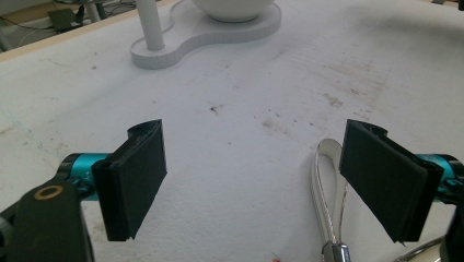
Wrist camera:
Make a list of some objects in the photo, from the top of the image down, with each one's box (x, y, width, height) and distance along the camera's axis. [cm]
1. white stand: [131, 0, 150, 69], 31.0 cm
2. white stand: [136, 0, 28, 51], 25.6 cm
3. shiny metal utensil: [311, 139, 40, 123], 11.8 cm

